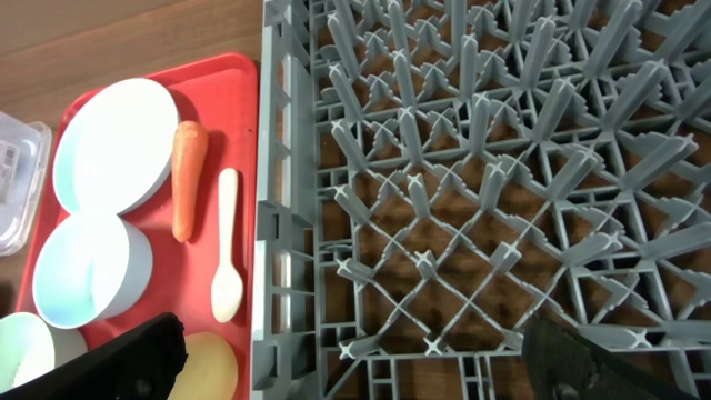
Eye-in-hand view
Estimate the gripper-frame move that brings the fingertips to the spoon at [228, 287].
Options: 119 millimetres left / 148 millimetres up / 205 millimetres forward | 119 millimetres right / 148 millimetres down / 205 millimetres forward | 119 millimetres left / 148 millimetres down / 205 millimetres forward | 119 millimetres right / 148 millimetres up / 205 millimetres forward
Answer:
119 millimetres left / 148 millimetres down / 205 millimetres forward
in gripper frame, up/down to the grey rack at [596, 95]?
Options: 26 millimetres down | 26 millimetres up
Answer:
26 millimetres up
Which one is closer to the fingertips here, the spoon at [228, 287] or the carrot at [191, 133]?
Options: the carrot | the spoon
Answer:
the spoon
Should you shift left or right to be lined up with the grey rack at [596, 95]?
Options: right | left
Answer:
right
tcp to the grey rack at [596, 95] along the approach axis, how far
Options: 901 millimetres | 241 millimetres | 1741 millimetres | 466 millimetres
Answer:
241 millimetres
